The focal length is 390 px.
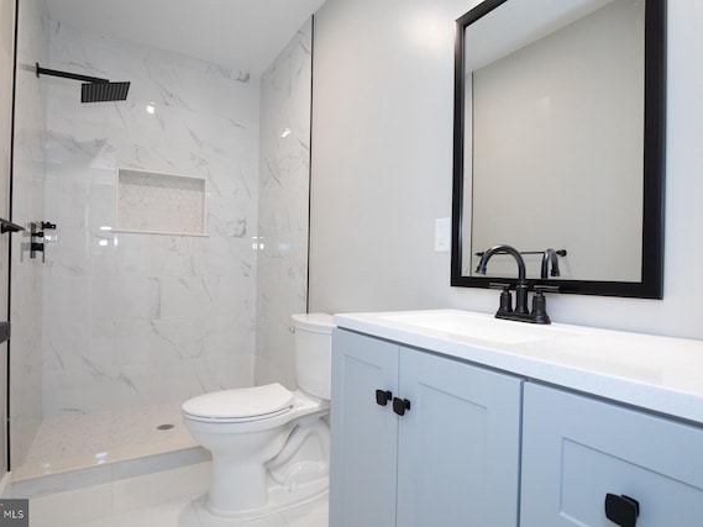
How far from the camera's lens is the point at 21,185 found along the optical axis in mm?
1825

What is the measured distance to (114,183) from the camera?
8.65ft

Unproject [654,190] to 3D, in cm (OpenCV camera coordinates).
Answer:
(69, -17, 91)

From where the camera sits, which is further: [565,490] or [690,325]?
[690,325]

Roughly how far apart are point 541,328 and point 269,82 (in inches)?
109

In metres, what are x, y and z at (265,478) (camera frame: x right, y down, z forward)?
(-0.40, 0.99, 1.78)

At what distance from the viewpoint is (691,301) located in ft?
2.81

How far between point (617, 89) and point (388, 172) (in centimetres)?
88

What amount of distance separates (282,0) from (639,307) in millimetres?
2383

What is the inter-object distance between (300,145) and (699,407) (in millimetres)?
2349

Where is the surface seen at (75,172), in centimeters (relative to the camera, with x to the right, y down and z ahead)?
(-184, -61, 253)

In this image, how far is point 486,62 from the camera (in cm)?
134

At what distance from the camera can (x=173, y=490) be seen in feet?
6.28

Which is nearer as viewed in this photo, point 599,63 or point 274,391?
point 599,63

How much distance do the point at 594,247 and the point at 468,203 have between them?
431mm

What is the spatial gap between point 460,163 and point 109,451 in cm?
225

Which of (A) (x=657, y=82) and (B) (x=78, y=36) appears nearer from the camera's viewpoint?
(A) (x=657, y=82)

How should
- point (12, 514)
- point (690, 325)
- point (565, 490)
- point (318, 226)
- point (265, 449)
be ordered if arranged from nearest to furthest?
point (565, 490)
point (690, 325)
point (12, 514)
point (265, 449)
point (318, 226)

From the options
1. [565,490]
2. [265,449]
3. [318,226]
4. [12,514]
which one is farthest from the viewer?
[318,226]

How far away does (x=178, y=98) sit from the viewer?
9.34ft

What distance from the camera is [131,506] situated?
1770 mm

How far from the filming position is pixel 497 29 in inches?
51.0

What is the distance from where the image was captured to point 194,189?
9.80 feet
